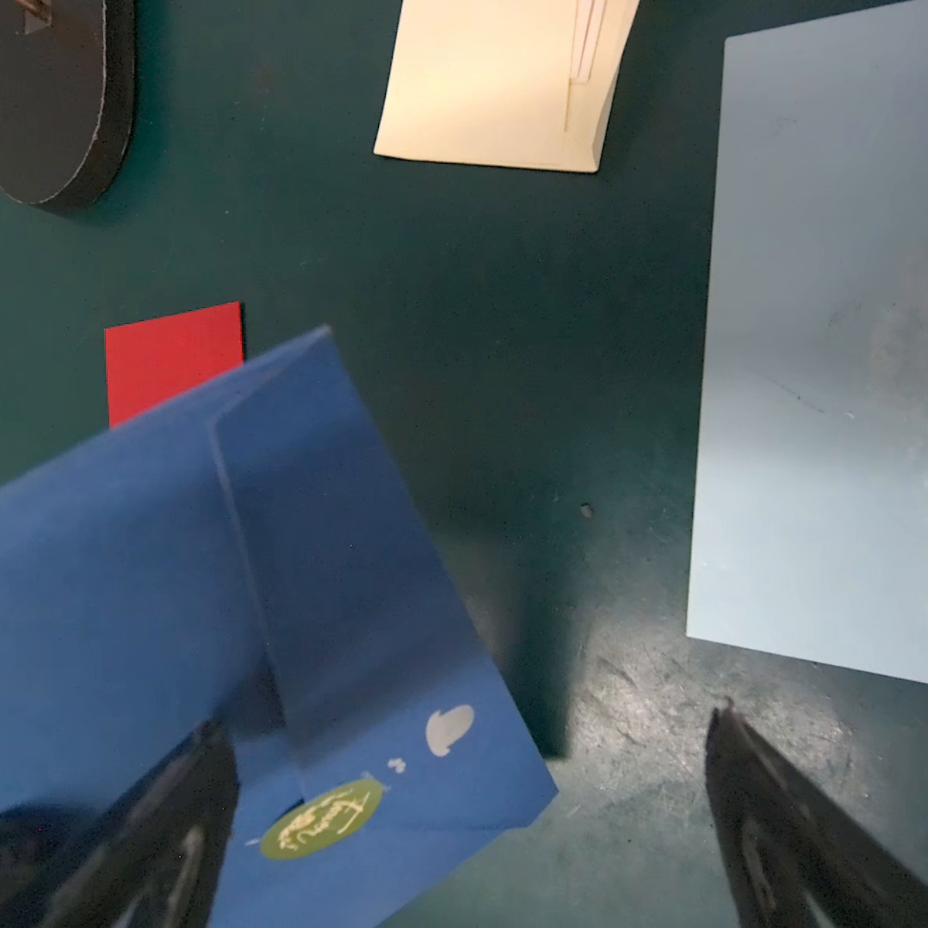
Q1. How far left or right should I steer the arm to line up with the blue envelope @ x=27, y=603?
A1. 6.3 cm left

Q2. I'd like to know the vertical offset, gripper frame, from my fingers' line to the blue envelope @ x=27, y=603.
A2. 3.6 cm up

